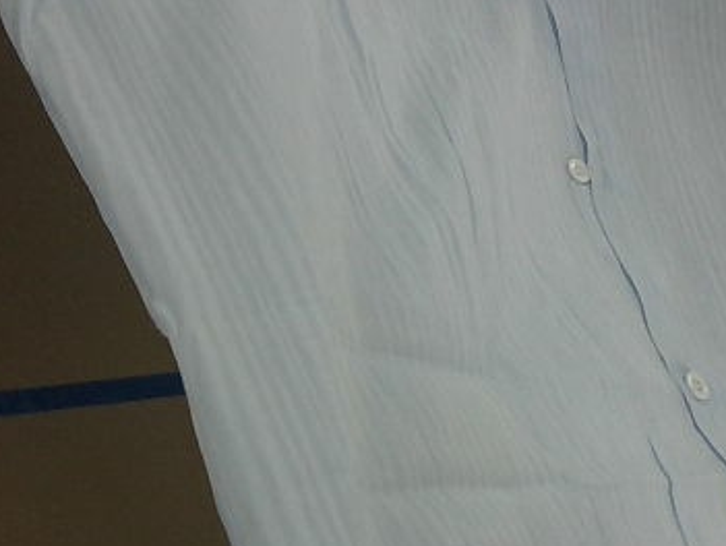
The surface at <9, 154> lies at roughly 37.3cm from the camera.
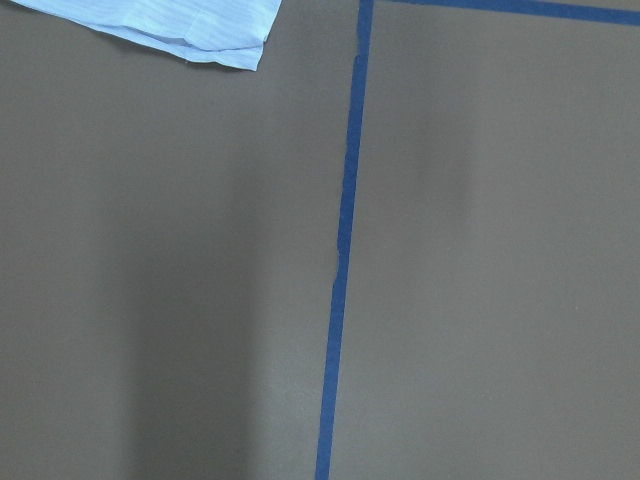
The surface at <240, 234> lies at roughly 33.0cm from the camera.
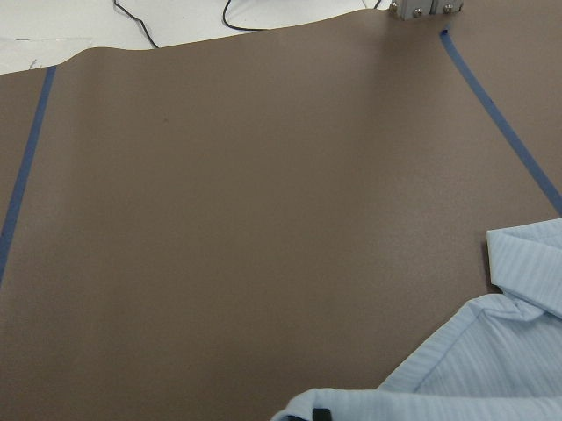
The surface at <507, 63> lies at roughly 37.9cm from the camera.
